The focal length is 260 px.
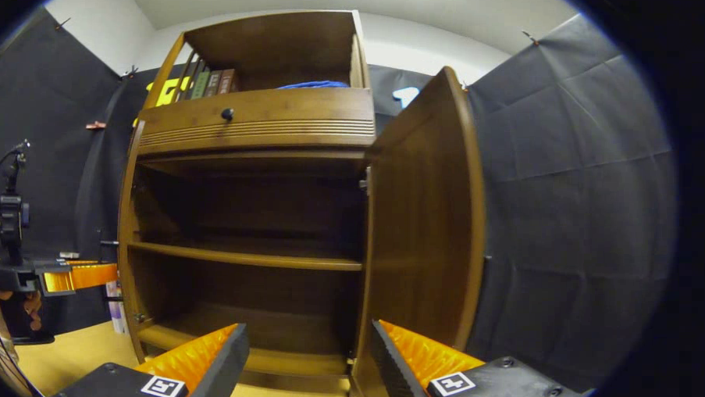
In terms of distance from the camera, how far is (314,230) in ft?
1.904

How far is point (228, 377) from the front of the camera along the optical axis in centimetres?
7.9

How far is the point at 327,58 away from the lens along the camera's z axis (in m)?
0.520

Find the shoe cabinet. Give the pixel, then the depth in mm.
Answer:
[265,128], 315 mm

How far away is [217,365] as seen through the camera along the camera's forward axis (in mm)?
75

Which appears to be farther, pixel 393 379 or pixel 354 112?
pixel 354 112

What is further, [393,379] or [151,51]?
[151,51]

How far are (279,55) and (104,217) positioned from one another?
0.818m

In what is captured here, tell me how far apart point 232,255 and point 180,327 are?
0.275 metres

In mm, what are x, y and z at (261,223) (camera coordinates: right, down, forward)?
(-215, 66, 569)

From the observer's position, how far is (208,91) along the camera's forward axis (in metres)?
0.453

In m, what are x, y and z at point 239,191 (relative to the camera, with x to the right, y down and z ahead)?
(-0.277, -0.021, 0.574)

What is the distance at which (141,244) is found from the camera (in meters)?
0.304

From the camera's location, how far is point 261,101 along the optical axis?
0.325m

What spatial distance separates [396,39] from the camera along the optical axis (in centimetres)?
88.0

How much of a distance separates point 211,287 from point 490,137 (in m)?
0.923

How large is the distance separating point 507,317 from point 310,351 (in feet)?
1.607

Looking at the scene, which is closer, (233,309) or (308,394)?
(308,394)
